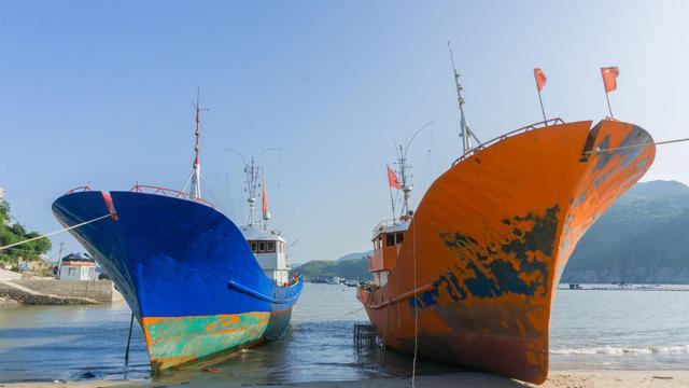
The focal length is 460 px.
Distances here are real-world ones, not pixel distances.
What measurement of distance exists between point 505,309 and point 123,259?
8706 mm

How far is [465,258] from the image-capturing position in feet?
33.0

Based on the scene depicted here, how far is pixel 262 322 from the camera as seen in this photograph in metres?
15.9

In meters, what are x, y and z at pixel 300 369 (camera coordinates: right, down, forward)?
(-1.28, 5.14, 13.62)

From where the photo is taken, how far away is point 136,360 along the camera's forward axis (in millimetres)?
14992

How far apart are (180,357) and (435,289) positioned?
6675 mm

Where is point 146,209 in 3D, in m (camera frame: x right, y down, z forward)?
(-4.47, 0.35, 10.48)

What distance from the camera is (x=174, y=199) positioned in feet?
35.2

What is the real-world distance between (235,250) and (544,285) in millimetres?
7840

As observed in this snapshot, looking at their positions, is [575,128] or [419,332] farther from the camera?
[419,332]

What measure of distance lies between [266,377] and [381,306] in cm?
529

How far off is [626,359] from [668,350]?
3.44 m

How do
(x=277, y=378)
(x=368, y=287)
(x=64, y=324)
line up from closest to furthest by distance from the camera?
(x=277, y=378) < (x=368, y=287) < (x=64, y=324)

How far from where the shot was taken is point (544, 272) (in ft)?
29.2

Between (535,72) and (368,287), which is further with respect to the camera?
(368,287)

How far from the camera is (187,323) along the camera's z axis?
11758mm

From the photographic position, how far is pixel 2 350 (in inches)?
645

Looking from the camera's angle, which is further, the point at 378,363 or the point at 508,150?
the point at 378,363

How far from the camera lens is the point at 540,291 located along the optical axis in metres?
8.91

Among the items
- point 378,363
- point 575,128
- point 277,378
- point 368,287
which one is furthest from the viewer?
point 368,287

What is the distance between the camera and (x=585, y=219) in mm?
9867

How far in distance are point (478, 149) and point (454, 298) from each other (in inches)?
137

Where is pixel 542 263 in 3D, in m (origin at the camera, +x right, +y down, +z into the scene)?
(3.79, 1.33, 8.91)
